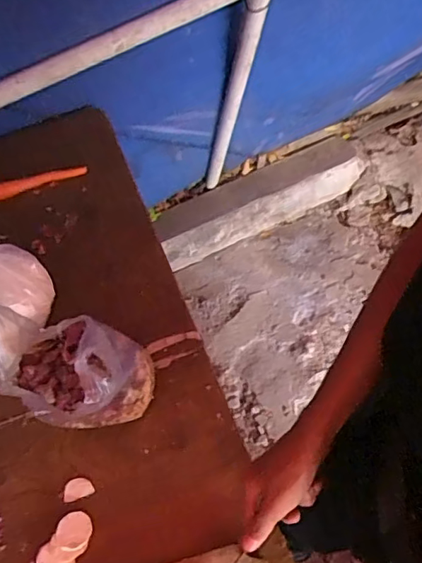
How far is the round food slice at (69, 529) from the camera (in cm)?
62.6
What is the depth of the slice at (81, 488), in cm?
65.6
